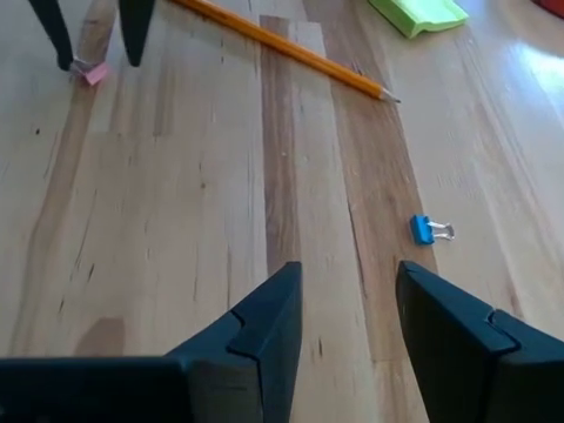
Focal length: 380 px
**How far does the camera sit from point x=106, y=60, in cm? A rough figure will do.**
Around 22 centimeters.

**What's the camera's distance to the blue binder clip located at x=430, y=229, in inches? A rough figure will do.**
Around 8 inches.

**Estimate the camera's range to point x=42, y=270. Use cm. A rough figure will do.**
Around 17 centimeters.

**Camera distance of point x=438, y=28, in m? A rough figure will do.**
Around 0.29 meters.

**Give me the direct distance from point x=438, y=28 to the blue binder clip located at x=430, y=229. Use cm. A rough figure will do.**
Around 18 centimeters.

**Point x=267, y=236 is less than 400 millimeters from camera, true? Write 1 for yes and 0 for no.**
1

